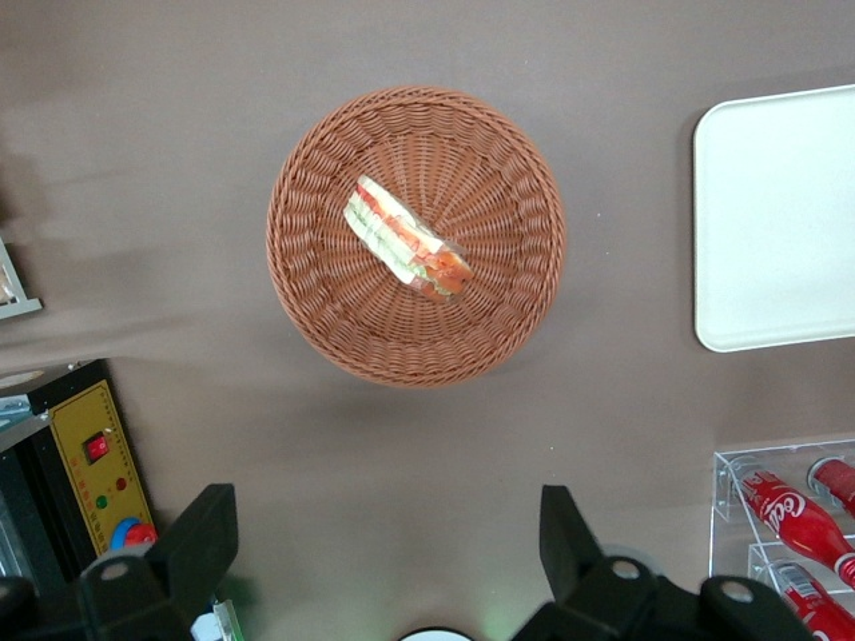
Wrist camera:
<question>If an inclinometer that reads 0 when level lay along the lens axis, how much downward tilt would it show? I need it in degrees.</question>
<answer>About 77°</answer>
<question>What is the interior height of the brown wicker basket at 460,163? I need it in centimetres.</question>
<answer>About 4.3 cm</answer>
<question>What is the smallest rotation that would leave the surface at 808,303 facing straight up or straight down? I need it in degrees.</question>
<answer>About 1°</answer>
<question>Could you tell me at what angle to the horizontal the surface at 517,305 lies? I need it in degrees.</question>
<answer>About 50°</answer>
